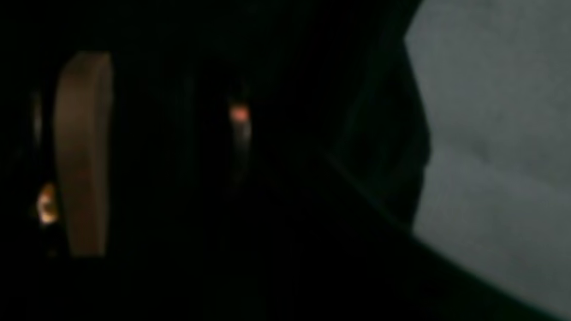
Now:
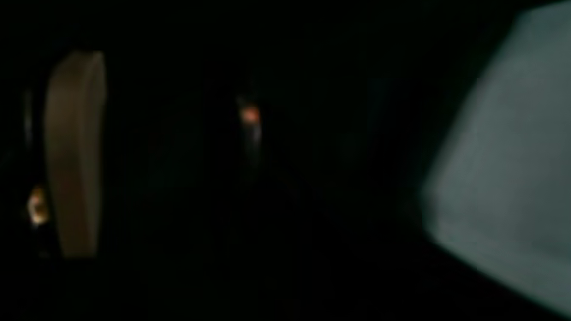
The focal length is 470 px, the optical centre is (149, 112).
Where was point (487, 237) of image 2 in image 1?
[564, 177]
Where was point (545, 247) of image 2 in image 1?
out of view
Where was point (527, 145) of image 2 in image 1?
out of view
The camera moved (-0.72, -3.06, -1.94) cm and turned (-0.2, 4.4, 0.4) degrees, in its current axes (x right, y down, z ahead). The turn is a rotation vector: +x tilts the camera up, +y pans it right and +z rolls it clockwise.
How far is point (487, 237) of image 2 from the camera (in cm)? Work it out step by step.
Same point in image 1: (564, 177)
Lens distortion: small
Without the rotation = (564, 177) rotated by (0.2, -4.4, -0.4) degrees = (504, 169)
Disparity in y = 169 − 237 = -68 px
Pixels from centre = 169 − 112 = 57 px
Depth = (focal length × move down − pixels from centre × move ahead) ÷ disparity = (470 × (-3.06) − 57 × (-1.94)) ÷ (-68) = (-1438.2 − (-110.58)) ÷ (-68) = -1327.62 ÷ (-68) = 19.5 cm
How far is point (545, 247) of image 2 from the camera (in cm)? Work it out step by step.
Same point in image 1: out of view, so can't triangulate
Depth by eye ≈ 19.1 cm
